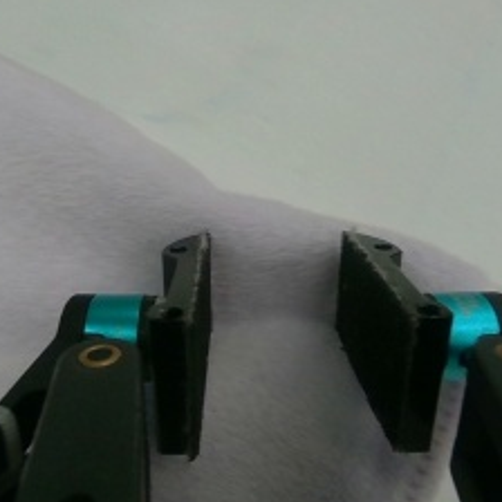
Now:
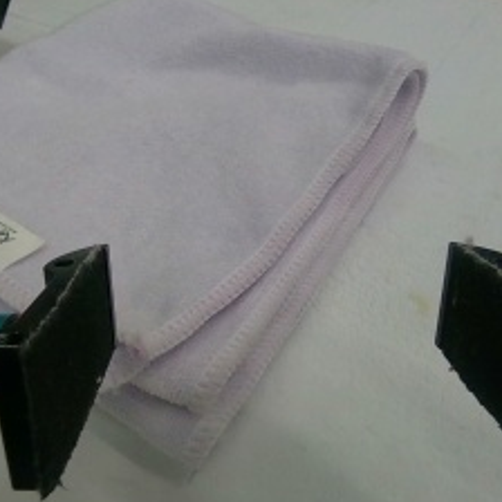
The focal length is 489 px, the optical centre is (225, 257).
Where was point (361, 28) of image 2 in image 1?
[337, 10]
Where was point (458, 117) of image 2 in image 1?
out of view
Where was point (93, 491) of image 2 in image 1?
out of view
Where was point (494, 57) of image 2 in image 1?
out of view
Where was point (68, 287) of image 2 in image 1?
on the gripper
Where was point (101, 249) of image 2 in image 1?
on the gripper
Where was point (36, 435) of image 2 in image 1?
on the gripper
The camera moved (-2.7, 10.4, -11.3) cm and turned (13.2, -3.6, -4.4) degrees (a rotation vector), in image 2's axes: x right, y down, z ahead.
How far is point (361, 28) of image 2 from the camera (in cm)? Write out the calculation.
In image 1: (337, 10)
Lens distortion: small
Corrected for the turn = (337, 10) rotated by (-13.2, 3.6, 4.4) degrees = (373, 145)
Parallax in y = 145 - 28 = 117 px
Pixels from centre = 145 - 257 = -112 px
Depth = (focal length · move down - pixels from centre · move ahead) / parallax = (489 · 10.4 - (-112) · (-11.3)) / 117 = (5085.6 - 1265.6) / 117 = 3820 / 117 = 32.6 cm
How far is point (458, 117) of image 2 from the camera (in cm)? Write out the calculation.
In image 1: out of view, so can't triangulate
Estimated depth ≈ 25.3 cm
